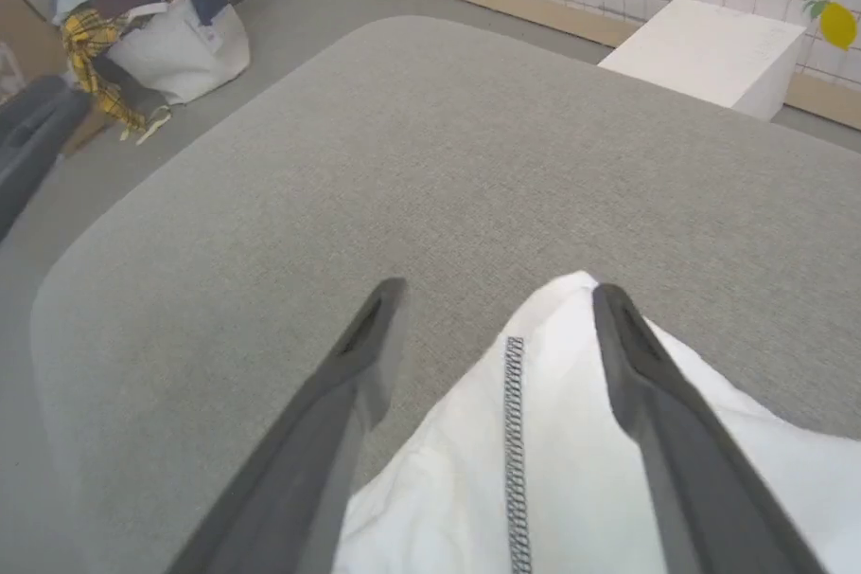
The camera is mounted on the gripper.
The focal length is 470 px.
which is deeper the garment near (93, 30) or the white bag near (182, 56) white bag
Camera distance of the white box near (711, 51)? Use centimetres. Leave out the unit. 69.2
